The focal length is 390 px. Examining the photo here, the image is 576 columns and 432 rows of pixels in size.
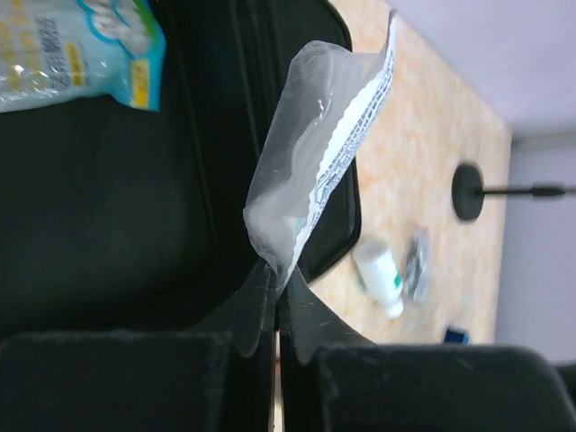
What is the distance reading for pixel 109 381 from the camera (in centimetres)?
3.1

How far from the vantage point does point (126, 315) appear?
0.277 meters

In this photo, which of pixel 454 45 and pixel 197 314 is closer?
pixel 197 314

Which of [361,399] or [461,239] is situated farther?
[461,239]

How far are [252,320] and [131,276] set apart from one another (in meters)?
0.234

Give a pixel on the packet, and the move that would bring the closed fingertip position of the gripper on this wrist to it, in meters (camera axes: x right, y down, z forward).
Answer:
(320, 153), offset (0.014, -0.037, -0.036)

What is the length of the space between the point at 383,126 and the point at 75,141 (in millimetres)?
391

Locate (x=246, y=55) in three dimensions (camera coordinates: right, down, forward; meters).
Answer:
(-0.028, -0.109, 0.262)

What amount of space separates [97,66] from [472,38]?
0.551m

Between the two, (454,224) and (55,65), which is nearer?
(55,65)

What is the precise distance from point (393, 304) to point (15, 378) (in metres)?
0.499

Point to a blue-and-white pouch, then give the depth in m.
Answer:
(23, 54), 0.219 m

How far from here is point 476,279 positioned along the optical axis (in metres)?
0.770

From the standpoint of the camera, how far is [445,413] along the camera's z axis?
3.0cm

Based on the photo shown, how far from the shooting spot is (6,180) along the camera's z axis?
232 mm

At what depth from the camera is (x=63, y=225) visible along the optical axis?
25.5 centimetres

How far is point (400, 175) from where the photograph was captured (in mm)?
564

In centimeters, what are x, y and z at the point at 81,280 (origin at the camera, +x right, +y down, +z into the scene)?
(-14.3, 4.5, 26.4)

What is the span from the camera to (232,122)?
0.929 feet
